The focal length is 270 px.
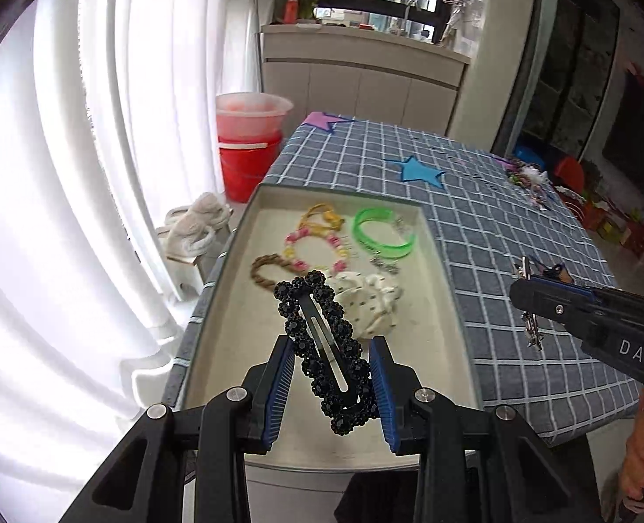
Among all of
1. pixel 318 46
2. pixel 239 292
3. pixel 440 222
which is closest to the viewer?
pixel 239 292

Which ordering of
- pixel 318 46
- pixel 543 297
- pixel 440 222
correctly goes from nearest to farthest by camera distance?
pixel 543 297, pixel 440 222, pixel 318 46

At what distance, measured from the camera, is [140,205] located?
0.575m

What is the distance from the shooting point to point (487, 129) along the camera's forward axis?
4.166 feet

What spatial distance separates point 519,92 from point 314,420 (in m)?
1.821

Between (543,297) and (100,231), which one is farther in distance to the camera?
(100,231)

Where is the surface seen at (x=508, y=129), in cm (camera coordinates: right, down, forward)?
(112.0, -82.9, 122.1)

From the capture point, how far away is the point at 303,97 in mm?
1418

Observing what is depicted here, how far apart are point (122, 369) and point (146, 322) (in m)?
0.164

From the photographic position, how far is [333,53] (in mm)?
1200

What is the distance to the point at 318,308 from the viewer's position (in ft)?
0.442

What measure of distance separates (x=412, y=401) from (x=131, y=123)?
774mm

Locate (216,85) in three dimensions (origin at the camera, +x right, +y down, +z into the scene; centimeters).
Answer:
(-49.6, -82.4, 100.3)

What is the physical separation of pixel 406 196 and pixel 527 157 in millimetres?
1664

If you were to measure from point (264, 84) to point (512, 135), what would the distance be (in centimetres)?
153.6

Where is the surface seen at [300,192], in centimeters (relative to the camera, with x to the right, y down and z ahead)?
(-2.7, -8.6, 33.1)

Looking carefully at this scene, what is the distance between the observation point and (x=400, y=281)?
27.6cm

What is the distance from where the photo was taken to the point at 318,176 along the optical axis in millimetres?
416

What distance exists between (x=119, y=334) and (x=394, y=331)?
0.644 meters

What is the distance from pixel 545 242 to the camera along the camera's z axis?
1.233ft

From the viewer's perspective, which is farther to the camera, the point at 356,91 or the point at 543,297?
the point at 356,91

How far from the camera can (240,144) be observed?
1.050 metres
